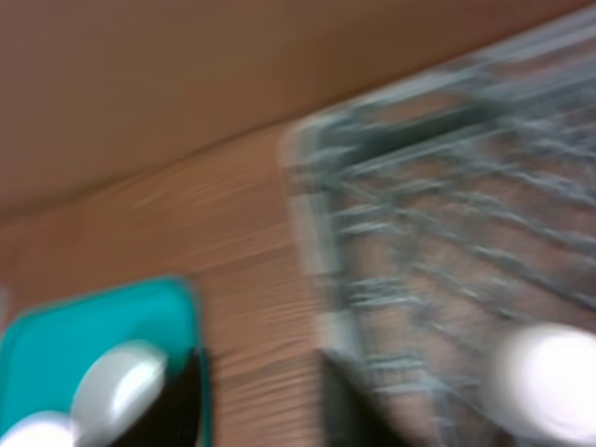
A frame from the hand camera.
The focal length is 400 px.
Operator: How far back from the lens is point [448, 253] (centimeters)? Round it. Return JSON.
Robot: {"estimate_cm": 37}
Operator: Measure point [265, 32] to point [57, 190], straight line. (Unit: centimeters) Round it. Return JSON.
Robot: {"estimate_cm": 39}
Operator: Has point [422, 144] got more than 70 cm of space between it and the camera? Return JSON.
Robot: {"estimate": false}
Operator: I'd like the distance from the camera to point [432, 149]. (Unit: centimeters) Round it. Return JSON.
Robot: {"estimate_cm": 39}
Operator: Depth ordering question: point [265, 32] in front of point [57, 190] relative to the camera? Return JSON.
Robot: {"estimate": true}
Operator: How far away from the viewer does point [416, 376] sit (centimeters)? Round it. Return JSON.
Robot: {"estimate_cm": 33}
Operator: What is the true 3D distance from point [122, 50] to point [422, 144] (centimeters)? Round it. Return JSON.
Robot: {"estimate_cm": 29}
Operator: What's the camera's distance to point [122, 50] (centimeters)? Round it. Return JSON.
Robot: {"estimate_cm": 35}
